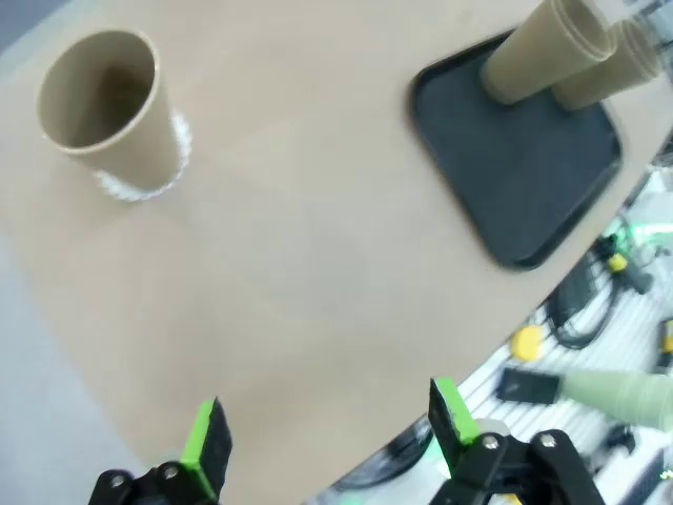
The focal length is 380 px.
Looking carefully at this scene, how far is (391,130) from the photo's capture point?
0.37m

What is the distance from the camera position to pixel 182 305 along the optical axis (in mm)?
313

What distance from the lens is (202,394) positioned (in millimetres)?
312

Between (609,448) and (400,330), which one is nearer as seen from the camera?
(400,330)

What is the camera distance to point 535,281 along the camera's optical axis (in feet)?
1.37

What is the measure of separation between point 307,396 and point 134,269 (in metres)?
0.19

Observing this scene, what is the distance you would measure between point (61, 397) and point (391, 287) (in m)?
0.34

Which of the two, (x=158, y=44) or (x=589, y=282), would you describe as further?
(x=589, y=282)

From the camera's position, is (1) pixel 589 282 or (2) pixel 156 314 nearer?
(2) pixel 156 314

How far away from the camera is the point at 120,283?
299 mm

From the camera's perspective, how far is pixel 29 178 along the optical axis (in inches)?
10.92

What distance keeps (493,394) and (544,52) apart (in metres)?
0.50

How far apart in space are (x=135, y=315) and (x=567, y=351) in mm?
706

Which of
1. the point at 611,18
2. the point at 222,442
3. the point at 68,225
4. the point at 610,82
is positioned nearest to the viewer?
the point at 222,442

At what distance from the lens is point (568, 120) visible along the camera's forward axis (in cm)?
44.9

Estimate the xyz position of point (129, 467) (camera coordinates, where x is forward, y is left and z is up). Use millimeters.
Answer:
(289, 190, -196)

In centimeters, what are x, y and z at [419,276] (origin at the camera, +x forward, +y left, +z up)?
(37.3, -8.8, -1.6)

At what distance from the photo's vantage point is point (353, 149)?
0.36m

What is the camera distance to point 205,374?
0.31 metres

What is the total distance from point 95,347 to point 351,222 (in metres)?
0.26

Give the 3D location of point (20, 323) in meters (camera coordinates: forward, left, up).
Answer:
(0.269, 0.290, -0.059)

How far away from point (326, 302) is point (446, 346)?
5.43 inches

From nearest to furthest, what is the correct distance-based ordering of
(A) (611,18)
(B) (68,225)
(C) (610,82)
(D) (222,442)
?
1. (D) (222,442)
2. (B) (68,225)
3. (C) (610,82)
4. (A) (611,18)
